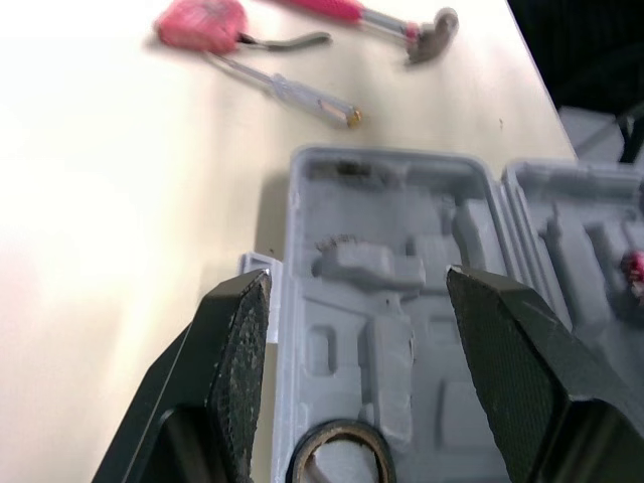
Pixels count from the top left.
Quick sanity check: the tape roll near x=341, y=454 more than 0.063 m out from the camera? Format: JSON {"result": true}
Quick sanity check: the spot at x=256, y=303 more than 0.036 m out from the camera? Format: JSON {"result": true}
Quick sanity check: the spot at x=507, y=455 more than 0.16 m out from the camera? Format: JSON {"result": false}
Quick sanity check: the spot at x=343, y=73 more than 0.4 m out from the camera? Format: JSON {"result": false}
